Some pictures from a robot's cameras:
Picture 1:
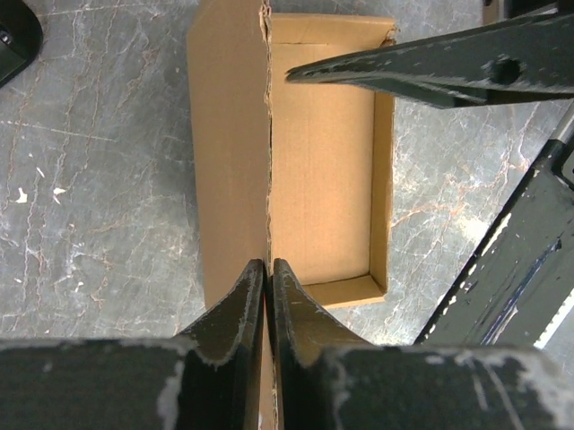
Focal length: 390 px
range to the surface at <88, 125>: 26.8 cm
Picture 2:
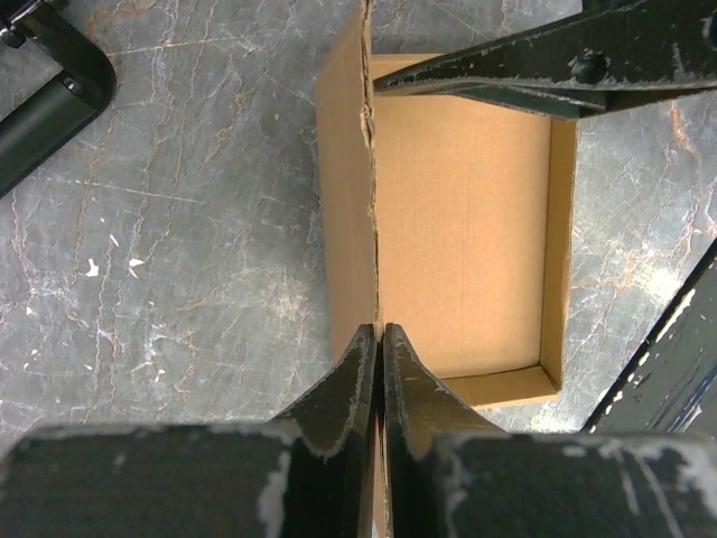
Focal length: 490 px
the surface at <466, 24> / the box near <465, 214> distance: 11.2 cm
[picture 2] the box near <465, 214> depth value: 30.0 cm
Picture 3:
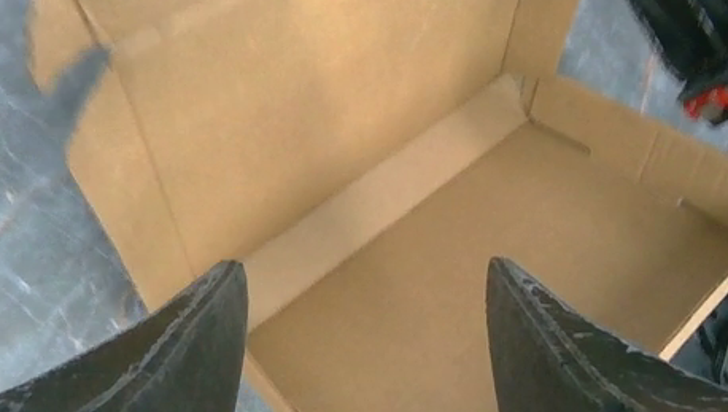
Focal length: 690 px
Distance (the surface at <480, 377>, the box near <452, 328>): 2.5 cm
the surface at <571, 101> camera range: 33.4 cm
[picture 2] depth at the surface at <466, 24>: 28.3 cm
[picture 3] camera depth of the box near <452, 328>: 28.0 cm
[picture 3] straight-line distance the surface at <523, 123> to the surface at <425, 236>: 8.9 cm
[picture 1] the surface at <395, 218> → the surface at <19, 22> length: 30.1 cm
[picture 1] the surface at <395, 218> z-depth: 33.6 cm
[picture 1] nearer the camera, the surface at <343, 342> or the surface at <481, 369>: The surface at <481, 369>
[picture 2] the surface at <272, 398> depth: 32.8 cm
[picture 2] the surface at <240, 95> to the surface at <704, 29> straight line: 23.9 cm
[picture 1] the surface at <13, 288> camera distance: 27.9 cm
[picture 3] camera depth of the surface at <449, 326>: 28.0 cm
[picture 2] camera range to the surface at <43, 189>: 28.6 cm
